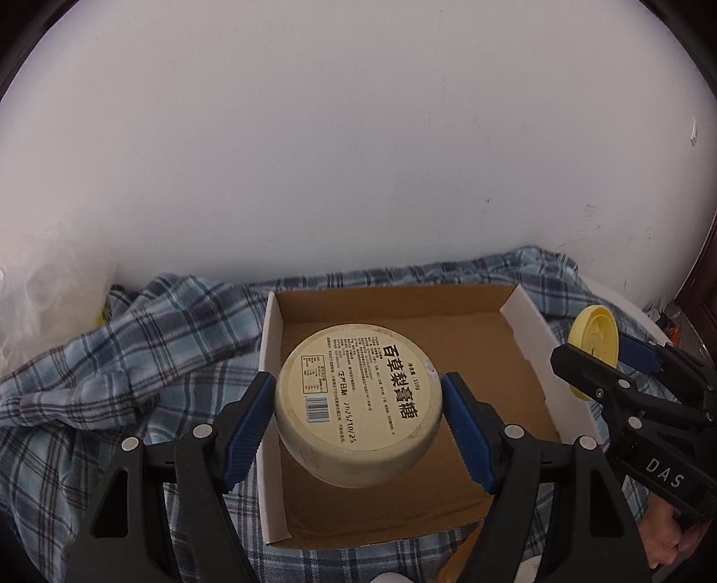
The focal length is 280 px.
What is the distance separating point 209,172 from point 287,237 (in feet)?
0.346

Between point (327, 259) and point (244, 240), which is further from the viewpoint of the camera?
point (327, 259)

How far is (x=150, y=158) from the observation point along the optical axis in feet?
0.576

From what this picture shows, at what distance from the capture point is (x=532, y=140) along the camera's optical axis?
249mm

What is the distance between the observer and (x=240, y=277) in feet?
0.933

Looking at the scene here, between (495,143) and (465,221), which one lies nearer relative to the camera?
(495,143)

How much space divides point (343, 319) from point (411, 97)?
0.222 m

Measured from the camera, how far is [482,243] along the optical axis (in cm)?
33.5

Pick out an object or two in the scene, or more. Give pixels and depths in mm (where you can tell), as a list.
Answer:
- round cream tub (356, 395): 94 mm
- shallow cardboard tray (520, 359): 226 mm
- clear plastic bag (49, 292)
- crumpled blue plaid cloth (135, 359): 161 mm

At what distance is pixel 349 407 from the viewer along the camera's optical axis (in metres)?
0.090

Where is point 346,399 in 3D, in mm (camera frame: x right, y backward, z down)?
(-4, -92, 34)

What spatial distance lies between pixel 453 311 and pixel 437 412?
0.182 meters

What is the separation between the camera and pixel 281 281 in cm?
29.8

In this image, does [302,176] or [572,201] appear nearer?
[302,176]

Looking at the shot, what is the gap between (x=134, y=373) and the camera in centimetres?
15.3

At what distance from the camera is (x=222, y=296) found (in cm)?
22.9

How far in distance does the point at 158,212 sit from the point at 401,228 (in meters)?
0.261

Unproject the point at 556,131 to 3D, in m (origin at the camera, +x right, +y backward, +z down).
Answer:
(0.266, -0.242, -0.228)
